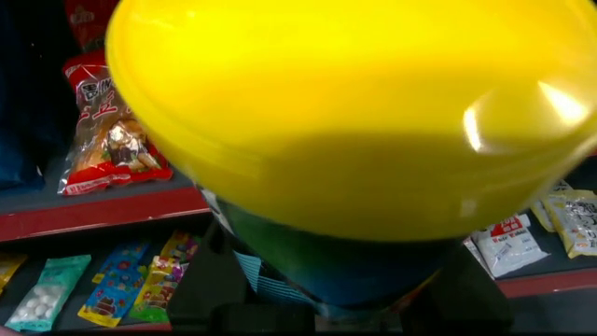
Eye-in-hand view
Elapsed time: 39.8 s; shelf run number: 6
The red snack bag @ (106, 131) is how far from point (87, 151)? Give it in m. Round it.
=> 0.05 m
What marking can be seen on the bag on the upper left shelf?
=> It has large printed characters above a picture of food.
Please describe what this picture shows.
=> A large, shiny yellow object fills the foreground close to the camera, with dark shelves edged in red and holding colorful snack packets behind it.
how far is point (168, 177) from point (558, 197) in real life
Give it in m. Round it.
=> 0.94 m
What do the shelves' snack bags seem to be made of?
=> They seem to be made of thin, shiny plastic film.
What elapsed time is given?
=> The elapsed time given is 39.8 s.
